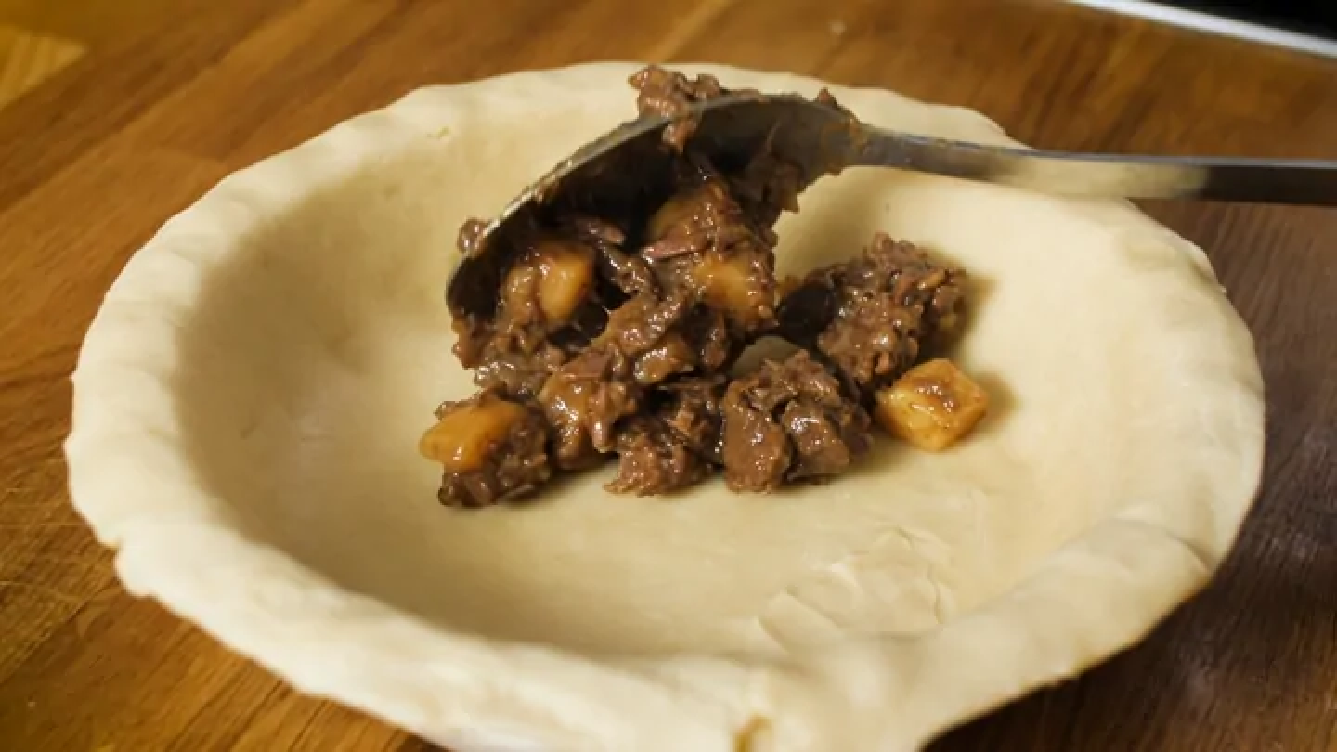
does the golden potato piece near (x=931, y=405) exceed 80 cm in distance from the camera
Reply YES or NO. NO
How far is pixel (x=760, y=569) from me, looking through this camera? 39.3 cm or so.
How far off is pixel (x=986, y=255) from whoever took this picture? Its depth is about 43.8 cm.
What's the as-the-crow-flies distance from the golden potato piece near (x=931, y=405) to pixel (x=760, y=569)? Somewhere around 4.9 cm.
